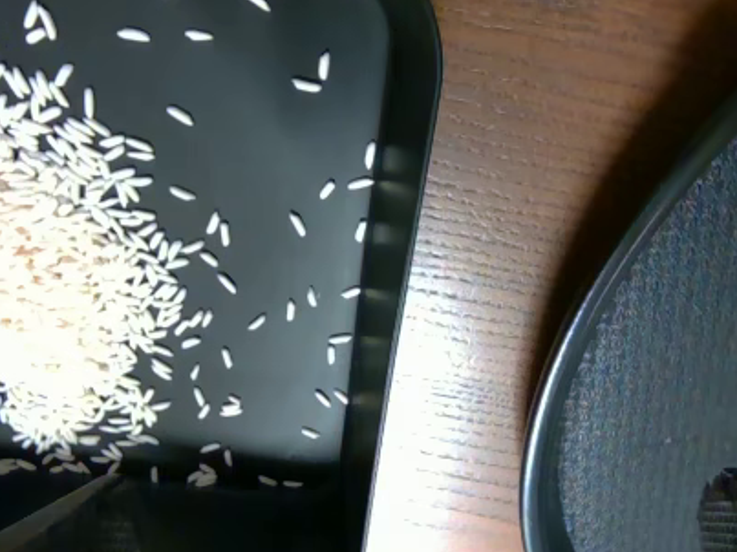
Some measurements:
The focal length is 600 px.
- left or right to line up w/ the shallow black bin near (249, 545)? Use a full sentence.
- Relative to the gripper, the shallow black bin near (249, 545) is on the left.
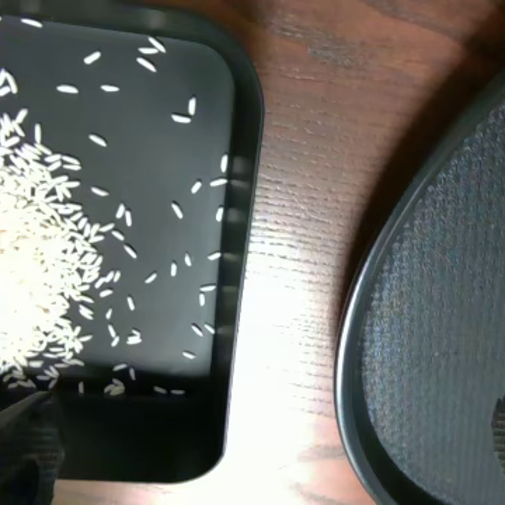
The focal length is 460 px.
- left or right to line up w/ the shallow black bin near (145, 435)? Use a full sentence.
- Relative to the gripper, the shallow black bin near (145, 435) is on the left.
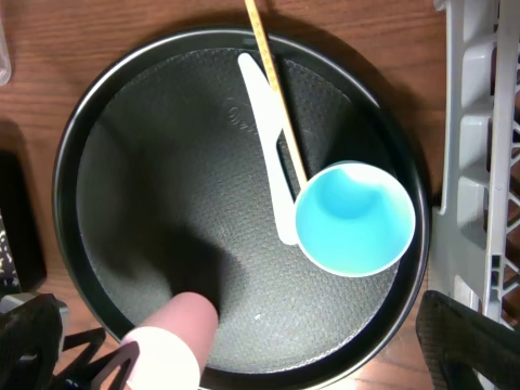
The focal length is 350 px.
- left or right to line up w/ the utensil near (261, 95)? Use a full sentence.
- Relative to the gripper, the utensil near (261, 95) is on the right.
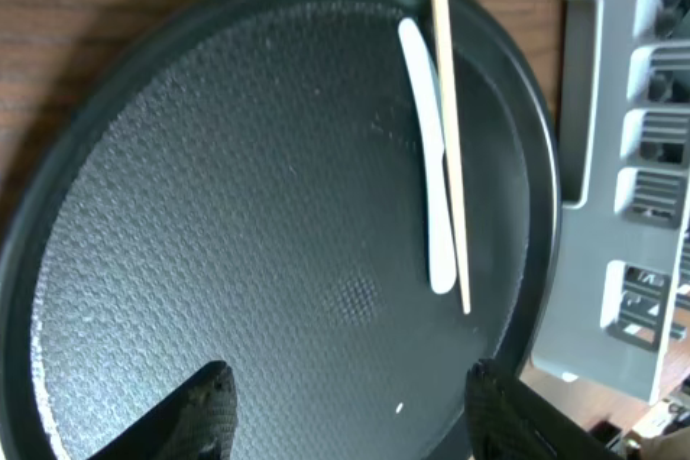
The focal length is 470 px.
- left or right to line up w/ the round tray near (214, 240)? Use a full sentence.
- Relative to the gripper, the round tray near (214, 240) is on the left.
